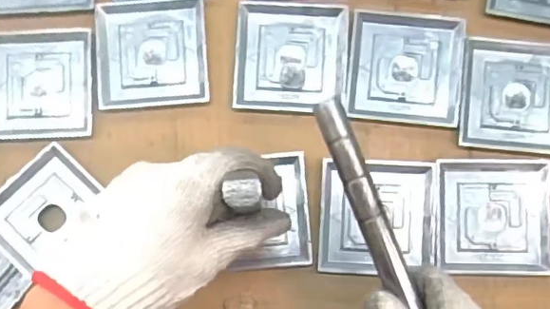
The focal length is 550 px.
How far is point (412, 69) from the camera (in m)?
0.450
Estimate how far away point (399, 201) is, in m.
0.435
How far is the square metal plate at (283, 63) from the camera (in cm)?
45.5
